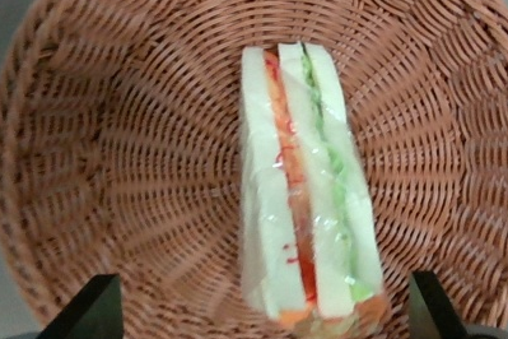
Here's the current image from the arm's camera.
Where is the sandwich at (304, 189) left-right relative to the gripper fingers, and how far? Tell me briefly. Best guess: 0.3 cm to the right.
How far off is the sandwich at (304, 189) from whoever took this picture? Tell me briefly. Roughly 20.5 cm from the viewpoint.
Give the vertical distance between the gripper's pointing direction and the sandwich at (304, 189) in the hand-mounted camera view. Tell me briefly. About 1.5 cm up.
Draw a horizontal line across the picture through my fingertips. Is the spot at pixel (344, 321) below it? Yes.
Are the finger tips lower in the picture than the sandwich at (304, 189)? Yes.
